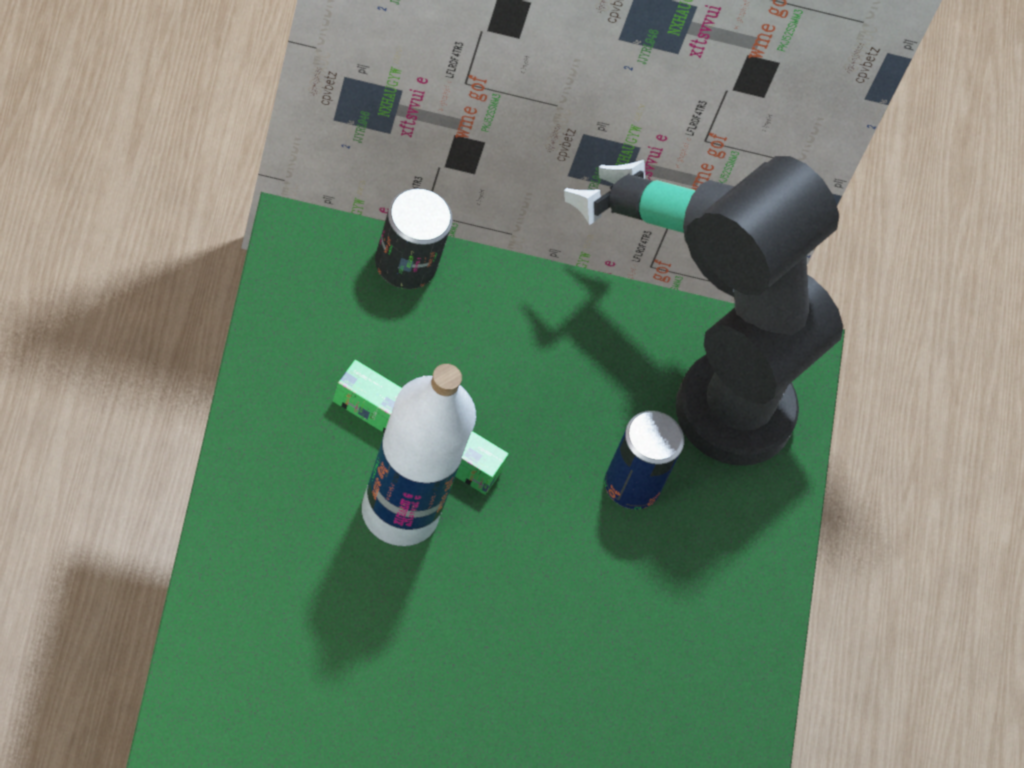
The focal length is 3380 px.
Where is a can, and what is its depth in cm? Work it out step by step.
Location: (413, 238)
Endpoints: (383, 229), (443, 248)
Size in pixels = √((443 − 383)² + (248 − 229)²) = 63 px
True size ≈ 7.2 cm
Depth = focal length × true size ÷ size in pixels = 3380 × 7.2 ÷ 63 = 386.3 cm
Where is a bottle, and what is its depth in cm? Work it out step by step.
Location: (419, 457)
Endpoints: (382, 441), (458, 466)
Size in pixels = √((458 − 382)² + (466 − 441)²) = 80 px
True size ≈ 8.6 cm
Depth = focal length × true size ÷ size in pixels = 3380 × 8.6 ÷ 80 = 363.4 cm
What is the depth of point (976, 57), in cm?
503.9
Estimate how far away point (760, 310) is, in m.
3.685
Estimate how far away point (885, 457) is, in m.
4.670
